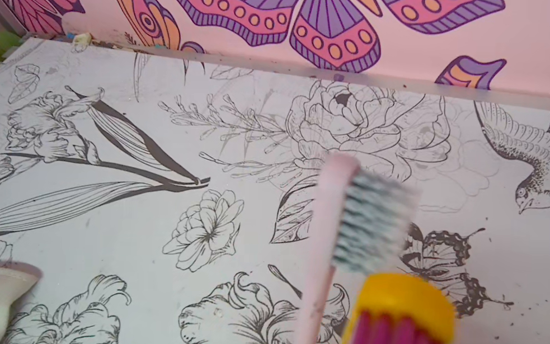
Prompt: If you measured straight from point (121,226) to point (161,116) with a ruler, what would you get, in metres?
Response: 0.112 m.

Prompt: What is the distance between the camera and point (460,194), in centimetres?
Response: 25.1 cm.

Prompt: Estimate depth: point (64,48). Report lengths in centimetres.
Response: 48.7 cm.

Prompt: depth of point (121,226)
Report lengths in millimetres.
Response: 306 mm.

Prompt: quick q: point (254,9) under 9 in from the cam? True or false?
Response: False.

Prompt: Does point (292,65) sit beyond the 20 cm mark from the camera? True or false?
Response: True.

